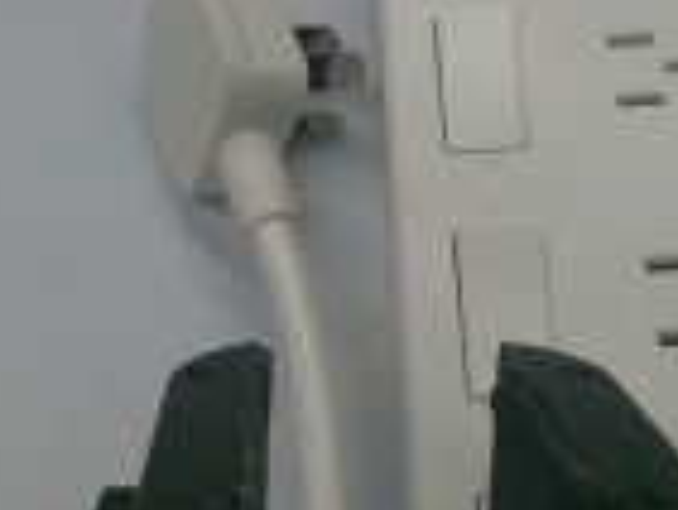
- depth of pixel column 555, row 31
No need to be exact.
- About 0.19 m.
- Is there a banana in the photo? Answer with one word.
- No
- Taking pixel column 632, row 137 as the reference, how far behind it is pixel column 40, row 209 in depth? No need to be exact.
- About 0.03 m.
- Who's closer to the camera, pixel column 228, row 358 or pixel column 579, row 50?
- Pixel column 228, row 358.
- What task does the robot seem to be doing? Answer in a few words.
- Handling a plug near a power strip
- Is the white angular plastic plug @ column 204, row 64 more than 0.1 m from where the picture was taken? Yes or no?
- Yes.
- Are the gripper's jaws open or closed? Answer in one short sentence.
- The gripper's jaws are open.
